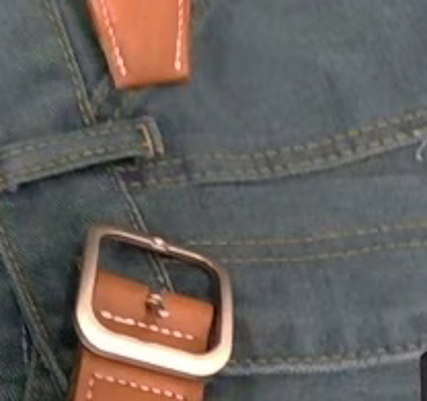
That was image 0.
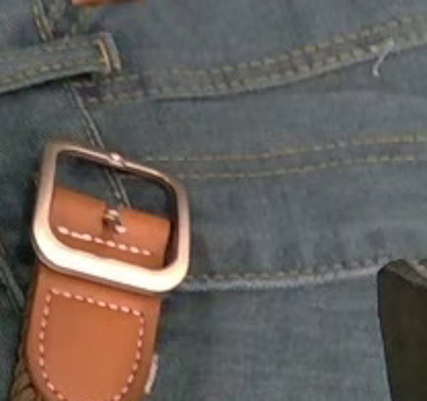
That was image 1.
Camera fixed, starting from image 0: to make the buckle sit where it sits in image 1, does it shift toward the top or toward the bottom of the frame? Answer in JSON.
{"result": "toward the top"}
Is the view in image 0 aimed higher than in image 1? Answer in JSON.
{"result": "yes"}
